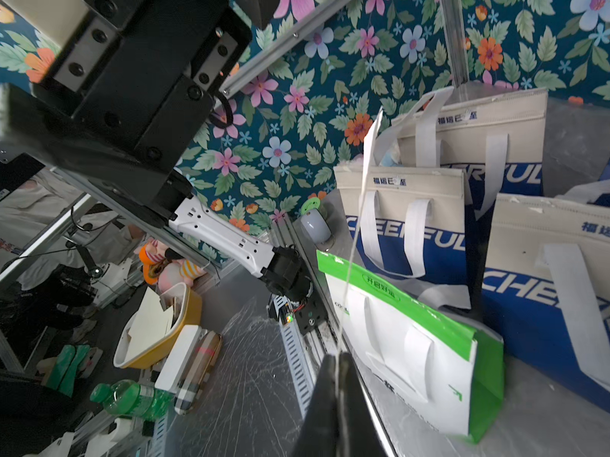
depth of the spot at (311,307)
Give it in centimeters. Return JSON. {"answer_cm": 59.9}
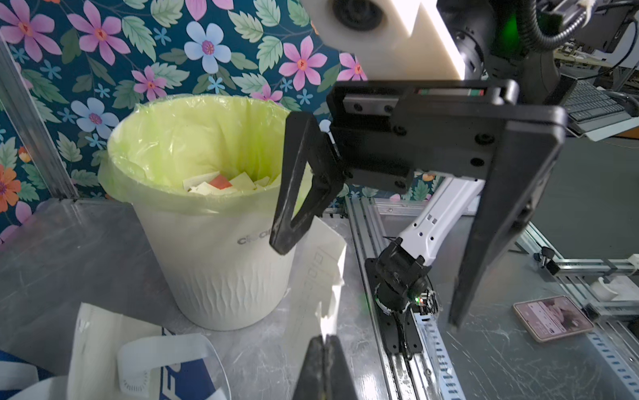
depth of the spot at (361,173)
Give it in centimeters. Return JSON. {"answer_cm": 18.0}
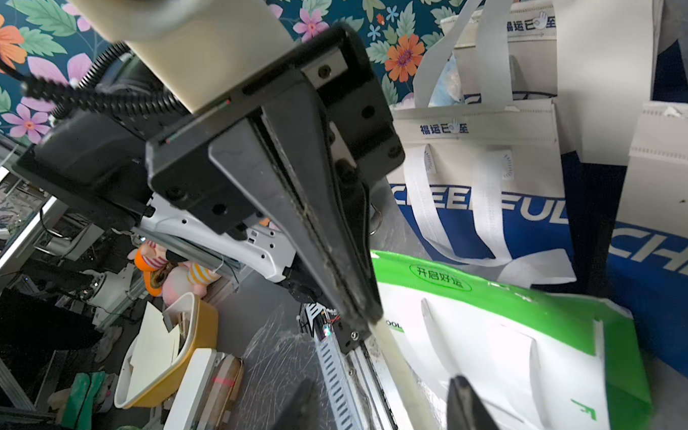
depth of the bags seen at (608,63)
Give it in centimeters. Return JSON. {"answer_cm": 24.8}
